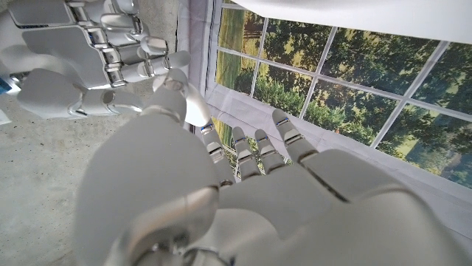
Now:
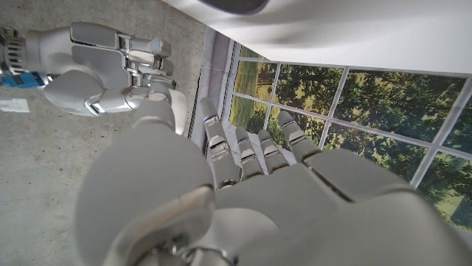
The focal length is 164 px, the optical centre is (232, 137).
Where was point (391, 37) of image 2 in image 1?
[388, 11]
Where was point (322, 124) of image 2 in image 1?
[309, 81]
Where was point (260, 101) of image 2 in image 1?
[248, 57]
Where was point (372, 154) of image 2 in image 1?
[352, 108]
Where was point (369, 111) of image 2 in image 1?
[354, 67]
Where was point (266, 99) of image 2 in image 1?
[254, 55]
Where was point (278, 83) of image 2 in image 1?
[266, 36]
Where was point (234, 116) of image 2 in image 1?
[221, 74]
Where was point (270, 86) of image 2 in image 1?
[258, 40]
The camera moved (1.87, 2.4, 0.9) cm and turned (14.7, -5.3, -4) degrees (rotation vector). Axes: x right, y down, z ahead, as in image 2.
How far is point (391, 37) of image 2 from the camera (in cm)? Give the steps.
In image 1: (388, 11)
Lens distortion: small, but non-square pixels can throw off triangulation
Estimated depth: about 13.2 cm
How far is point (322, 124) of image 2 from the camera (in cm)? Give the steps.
In image 1: (309, 81)
Lens distortion: small
Without the rotation = (309, 81) rotated by (-14.7, 5.3, 4) degrees = (326, 129)
Disparity in y = 129 - 124 = 5 px, too small to triangulate
Estimated depth: about 46.9 cm
